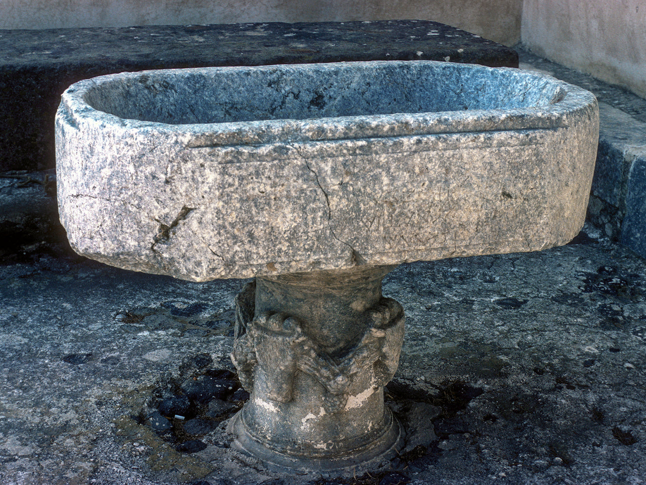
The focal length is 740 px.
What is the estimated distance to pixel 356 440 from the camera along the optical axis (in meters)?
1.87

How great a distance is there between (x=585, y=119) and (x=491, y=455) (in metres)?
0.86

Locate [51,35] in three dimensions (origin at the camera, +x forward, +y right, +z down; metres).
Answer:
(3.22, -1.17, -0.89)

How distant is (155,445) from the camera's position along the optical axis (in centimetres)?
191

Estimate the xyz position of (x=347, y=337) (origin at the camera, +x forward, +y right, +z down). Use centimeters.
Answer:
(180, 6, 23)

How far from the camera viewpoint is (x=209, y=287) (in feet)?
9.55

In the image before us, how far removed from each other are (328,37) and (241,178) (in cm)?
211

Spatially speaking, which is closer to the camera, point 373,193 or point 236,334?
point 373,193

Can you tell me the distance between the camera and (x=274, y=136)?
1.31 m

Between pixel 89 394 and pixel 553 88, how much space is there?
1510mm

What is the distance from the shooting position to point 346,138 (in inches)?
52.7

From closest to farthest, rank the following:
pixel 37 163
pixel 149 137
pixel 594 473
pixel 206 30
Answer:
1. pixel 149 137
2. pixel 594 473
3. pixel 37 163
4. pixel 206 30

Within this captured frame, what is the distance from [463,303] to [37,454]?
1.53 m

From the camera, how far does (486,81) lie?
200cm

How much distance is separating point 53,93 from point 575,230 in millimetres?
1902

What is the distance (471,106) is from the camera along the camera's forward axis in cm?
203

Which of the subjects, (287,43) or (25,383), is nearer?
(25,383)

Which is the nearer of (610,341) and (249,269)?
(249,269)

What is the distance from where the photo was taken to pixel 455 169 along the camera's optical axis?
139 cm

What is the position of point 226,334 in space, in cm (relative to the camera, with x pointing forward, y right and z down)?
(252, -33, 31)

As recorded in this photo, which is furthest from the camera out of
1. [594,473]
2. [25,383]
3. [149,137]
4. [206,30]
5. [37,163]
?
[206,30]

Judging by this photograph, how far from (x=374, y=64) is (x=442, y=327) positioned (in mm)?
959

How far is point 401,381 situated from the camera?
87.7 inches
